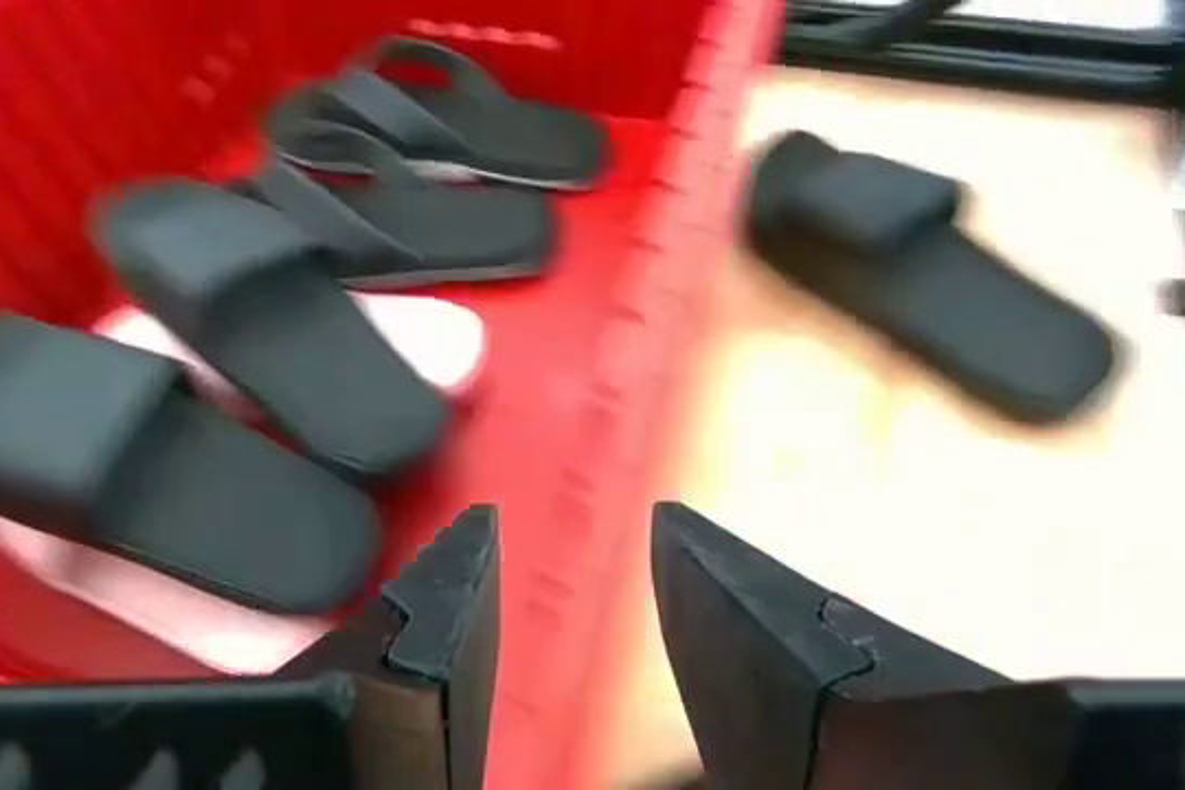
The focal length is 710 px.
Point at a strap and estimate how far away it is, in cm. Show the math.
Position in the image: (867, 200)
Endpoints: (802, 181), (933, 225)
Size in the image = √((933 - 802)² + (225 - 181)²) = 138 px
Physical size ≈ 8.3 cm
Depth = focal length × physical size / size in the image = 710 × 8.3 / 138 = 42.7 cm
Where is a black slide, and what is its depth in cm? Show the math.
Position in the image: (73, 437)
Endpoints: (117, 553), (182, 374)
Size in the image = √((182 - 117)² + (553 - 374)²) = 190 px
Physical size ≈ 8.9 cm
Depth = focal length × physical size / size in the image = 710 × 8.9 / 190 = 33.3 cm
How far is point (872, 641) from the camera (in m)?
0.064
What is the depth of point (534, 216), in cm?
49.5
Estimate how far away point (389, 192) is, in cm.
51.8
